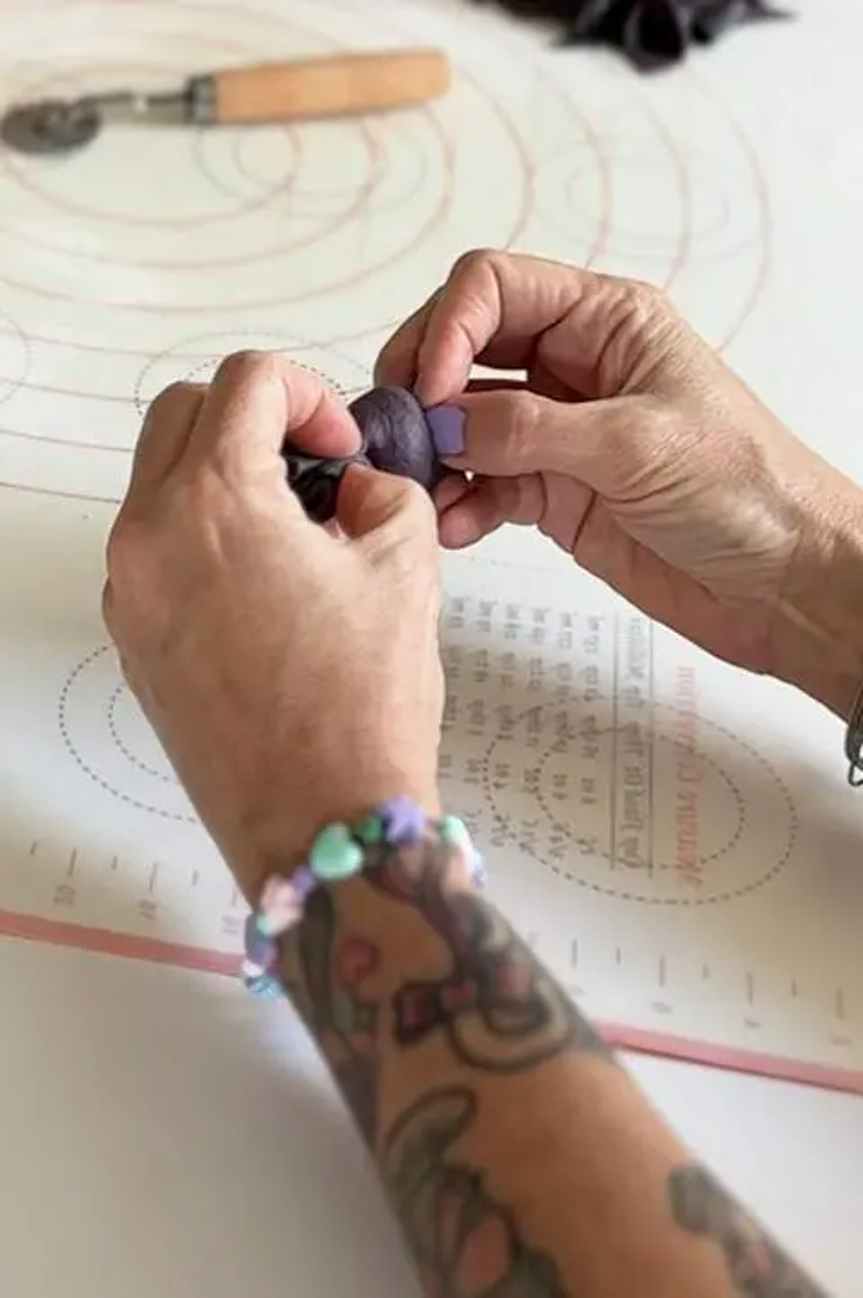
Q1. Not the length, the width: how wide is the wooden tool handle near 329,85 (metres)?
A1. 0.023

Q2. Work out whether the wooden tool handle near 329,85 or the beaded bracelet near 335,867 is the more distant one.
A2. wooden tool handle

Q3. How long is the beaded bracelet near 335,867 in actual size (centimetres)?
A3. 6.8

